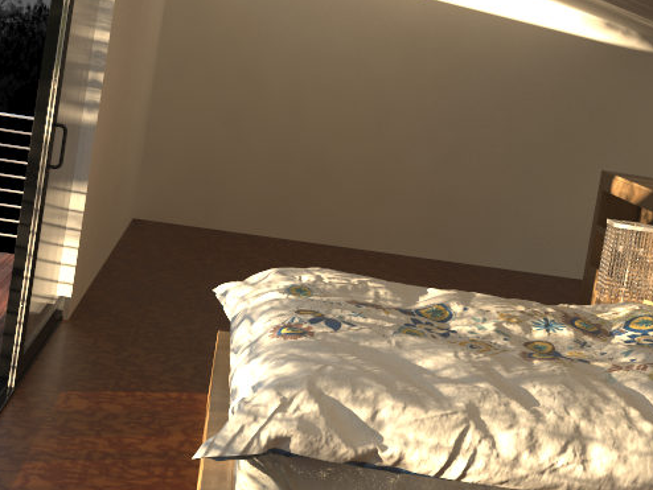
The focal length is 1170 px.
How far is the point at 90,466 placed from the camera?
388cm

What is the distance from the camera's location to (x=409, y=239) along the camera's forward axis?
28.4 feet

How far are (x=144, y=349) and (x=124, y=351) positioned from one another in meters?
0.11

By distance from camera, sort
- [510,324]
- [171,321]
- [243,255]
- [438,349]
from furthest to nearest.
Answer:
[243,255], [171,321], [510,324], [438,349]

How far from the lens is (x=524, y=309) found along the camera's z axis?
13.6 ft

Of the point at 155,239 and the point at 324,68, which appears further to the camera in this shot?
the point at 324,68

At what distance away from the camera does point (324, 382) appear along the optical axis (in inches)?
121

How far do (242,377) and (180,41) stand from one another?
17.5 ft

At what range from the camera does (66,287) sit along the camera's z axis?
5.54 meters

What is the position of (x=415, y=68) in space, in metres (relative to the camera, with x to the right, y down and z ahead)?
(0.65, -1.29, 8.42)

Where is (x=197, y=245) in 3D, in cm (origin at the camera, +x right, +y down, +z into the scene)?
(-84, -1, 785)

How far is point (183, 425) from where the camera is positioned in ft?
14.3

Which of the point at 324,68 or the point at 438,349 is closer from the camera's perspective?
the point at 438,349

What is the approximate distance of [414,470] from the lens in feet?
9.84

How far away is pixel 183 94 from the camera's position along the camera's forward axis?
8348mm

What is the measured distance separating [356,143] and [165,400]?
4.17 m

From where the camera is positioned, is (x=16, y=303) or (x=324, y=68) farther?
(x=324, y=68)

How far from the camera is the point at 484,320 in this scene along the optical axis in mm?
4025

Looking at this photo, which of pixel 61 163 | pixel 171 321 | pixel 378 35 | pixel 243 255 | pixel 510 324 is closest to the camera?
pixel 510 324

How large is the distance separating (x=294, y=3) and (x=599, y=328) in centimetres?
477

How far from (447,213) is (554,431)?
18.4ft

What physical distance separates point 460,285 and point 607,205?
1.37 metres

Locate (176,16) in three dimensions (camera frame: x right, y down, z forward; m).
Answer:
(-1.05, -1.61, 8.25)
